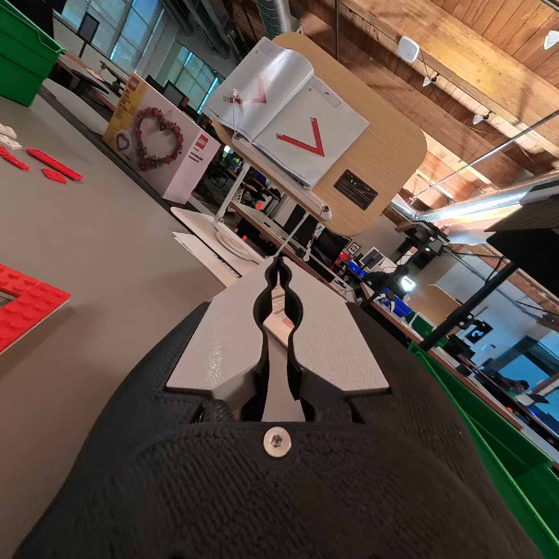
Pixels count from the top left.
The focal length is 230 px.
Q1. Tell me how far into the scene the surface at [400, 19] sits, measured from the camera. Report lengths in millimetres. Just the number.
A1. 2592

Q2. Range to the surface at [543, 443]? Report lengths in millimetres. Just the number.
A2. 1812

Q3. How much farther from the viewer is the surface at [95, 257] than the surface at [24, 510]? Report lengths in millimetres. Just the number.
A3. 121

